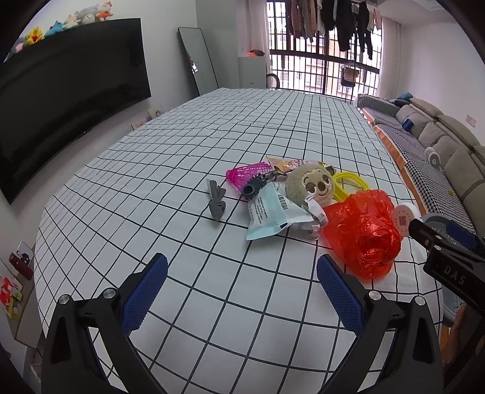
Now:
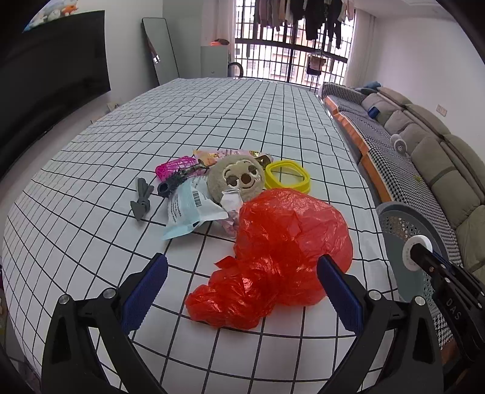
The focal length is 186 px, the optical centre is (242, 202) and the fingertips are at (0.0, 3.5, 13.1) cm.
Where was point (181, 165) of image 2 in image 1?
[259, 170]
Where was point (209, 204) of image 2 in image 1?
[294, 207]
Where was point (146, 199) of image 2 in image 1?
[221, 201]
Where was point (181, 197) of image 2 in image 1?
[266, 200]
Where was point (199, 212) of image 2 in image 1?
[285, 214]
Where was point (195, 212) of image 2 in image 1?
[282, 215]
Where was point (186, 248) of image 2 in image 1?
[266, 249]
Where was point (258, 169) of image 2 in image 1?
[330, 178]
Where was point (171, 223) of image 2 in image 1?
[256, 224]
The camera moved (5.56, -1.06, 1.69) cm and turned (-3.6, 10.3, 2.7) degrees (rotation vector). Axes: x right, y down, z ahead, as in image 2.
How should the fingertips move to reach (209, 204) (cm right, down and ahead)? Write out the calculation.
In image 1: (294, 207)
Lens distortion: small
Corrected for the turn = (294, 207) rotated by (3.6, -10.3, -2.7) degrees = (259, 194)
Parallax in x = 259 - 209 = 50 px
Pixels from centre = 259 - 242 = 17 px
Depth = (focal length × move right - pixels from centre × move ahead) / parallax = (186 × 5.56 - 17 × 1.69) / 50 = (1034.16 - 28.73) / 50 = 1005.43 / 50 = 20.1 cm
Right of the camera ≈ -3.7 cm
Down from the camera ≈ 0.2 cm
From the fingertips = (right, down, depth) - fingertips = (-3.7, 0.2, 20.1) - (0.0, 3.5, 13.1) = (-3.7, -3.3, 7.0) cm
Is that point where the fingertips would close? no
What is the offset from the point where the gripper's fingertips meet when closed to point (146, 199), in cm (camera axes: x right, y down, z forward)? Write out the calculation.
In image 1: (221, 201)
Lens distortion: too large to triangulate
Depth ≈ 22.4 cm
Right of the camera ≈ -12.8 cm
Down from the camera ≈ -0.4 cm
From the fingertips = (right, down, depth) - fingertips = (-12.8, -0.4, 22.4) - (0.0, 3.5, 13.1) = (-12.8, -3.9, 9.3) cm
Is that point where the fingertips would close? no
